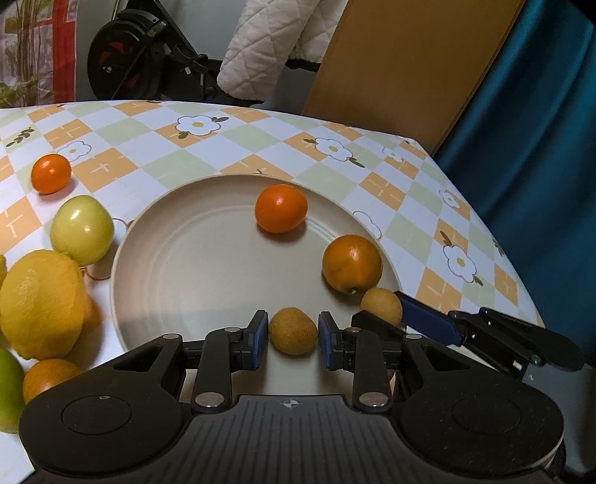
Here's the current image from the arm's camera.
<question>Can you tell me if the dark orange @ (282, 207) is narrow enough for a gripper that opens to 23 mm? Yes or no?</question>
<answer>No.</answer>
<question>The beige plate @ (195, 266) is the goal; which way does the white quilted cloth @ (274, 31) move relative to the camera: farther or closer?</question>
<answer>Closer.</answer>
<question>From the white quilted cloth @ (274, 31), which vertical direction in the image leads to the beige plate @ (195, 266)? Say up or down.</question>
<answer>Down.</answer>
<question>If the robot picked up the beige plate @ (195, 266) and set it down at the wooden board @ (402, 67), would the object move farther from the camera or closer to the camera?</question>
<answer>Farther.</answer>
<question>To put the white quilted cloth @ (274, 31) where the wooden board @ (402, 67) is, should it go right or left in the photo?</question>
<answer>Right.</answer>
